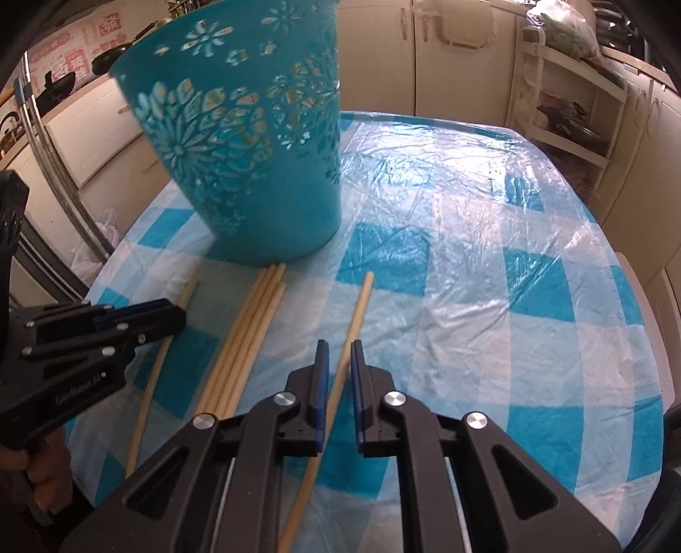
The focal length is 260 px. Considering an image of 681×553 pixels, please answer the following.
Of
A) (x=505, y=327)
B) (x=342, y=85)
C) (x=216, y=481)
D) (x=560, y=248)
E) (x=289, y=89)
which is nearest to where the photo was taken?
(x=216, y=481)

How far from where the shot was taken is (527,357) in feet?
0.376

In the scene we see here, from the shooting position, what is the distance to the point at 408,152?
0.804 ft

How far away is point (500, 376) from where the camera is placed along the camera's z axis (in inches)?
4.42

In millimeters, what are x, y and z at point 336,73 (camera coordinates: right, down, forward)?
(-2, -113, 106)

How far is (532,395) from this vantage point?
0.101 meters

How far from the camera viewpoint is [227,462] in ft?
0.202

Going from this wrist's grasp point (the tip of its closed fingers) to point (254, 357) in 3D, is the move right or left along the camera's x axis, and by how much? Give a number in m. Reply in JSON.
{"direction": "left", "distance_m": 0.048}

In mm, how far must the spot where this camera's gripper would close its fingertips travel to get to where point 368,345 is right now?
15

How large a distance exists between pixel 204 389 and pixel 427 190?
220mm

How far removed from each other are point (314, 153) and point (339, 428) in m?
0.137

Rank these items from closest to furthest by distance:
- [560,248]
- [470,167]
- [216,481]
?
[216,481] → [560,248] → [470,167]

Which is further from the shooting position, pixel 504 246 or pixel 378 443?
pixel 504 246

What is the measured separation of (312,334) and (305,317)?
0.012m

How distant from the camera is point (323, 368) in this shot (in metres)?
0.100

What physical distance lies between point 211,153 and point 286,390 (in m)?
0.105

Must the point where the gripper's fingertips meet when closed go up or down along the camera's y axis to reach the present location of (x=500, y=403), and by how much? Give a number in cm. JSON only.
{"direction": "down", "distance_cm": 2.3}

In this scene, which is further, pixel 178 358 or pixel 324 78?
pixel 178 358

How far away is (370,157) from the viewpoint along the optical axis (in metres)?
0.244

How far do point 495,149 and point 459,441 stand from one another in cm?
31.5

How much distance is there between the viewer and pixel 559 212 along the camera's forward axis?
0.568ft

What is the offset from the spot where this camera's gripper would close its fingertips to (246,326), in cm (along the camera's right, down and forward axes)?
(-5.6, -1.2, 1.6)

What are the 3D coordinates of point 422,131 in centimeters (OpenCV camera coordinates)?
(10.1, -18.9, 27.2)

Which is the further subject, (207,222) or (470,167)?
(470,167)

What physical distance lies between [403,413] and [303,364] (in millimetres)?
72

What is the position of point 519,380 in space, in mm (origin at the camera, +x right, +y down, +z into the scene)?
(95, 51, 108)

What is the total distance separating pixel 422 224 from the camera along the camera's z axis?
0.598 feet
